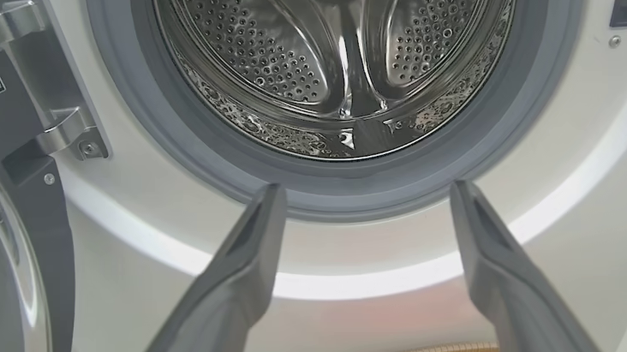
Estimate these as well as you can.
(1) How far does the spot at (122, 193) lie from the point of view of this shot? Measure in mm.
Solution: 335mm
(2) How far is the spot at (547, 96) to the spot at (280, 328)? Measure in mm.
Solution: 299mm
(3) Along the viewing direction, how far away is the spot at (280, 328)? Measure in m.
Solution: 0.393m
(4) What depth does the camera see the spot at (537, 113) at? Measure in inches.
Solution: 11.3in
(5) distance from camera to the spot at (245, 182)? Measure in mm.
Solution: 327mm
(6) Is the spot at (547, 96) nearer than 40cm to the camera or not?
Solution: yes
